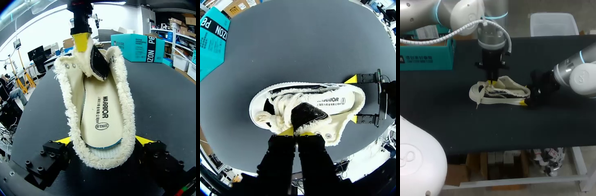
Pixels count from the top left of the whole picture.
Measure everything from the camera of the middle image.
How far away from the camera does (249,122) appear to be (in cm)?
20.8

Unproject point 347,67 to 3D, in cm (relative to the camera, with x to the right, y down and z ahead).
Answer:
(13.3, -8.1, 19.5)

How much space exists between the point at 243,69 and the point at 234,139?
236mm

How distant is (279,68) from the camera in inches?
7.67

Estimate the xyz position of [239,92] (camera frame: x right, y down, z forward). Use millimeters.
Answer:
(-160, -14, 199)

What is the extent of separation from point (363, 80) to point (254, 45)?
294mm

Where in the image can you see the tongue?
(306, 115)

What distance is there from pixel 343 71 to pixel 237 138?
1.252ft

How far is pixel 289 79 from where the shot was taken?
0.198 m

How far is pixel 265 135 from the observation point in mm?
212

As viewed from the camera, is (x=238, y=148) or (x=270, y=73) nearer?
(x=270, y=73)

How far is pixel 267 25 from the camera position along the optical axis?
0.180 metres

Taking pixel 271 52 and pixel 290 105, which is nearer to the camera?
pixel 290 105

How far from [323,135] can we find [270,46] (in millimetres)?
229

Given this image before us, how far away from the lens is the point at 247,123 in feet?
0.683

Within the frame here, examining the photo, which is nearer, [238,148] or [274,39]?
[274,39]

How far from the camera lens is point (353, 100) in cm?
17.4

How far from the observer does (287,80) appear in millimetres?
198
